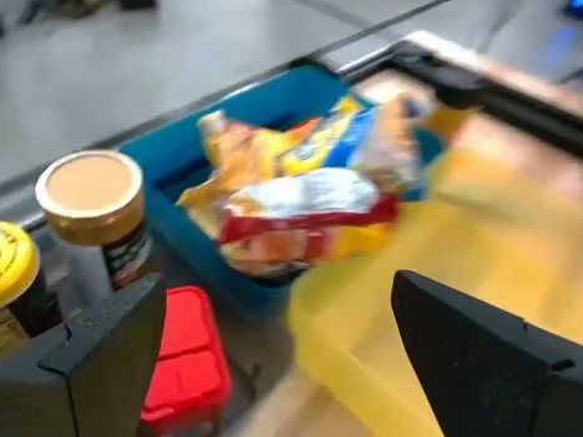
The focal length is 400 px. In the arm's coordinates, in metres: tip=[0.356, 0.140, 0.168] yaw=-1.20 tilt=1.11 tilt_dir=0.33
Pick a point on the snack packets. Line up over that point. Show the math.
Snack packets: pixel (302, 214)
Where the gripper would land: below the image
Gap right in the image: about 0.030 m
Gap up in the image: about 0.102 m
Image right, in the arm's axes = (cos(yaw), sin(yaw)) = (cos(-1.20), sin(-1.20)) = (0.362, -0.932)
Image up, in the arm's axes = (-sin(yaw), cos(yaw)) = (0.932, 0.362)
Move = gap right * image right + gap up * image up = 0.030 * (0.362, -0.932) + 0.102 * (0.932, 0.362) = (0.106, 0.009) m
Target = tip + move = (0.356, 0.140) + (0.106, 0.009) = (0.462, 0.149) m
Length of the move = sqrt(0.106^2 + 0.009^2) = 0.106 m
Lined up to begin with (within 0.02 m)? 0.106 >= 0.02, so no
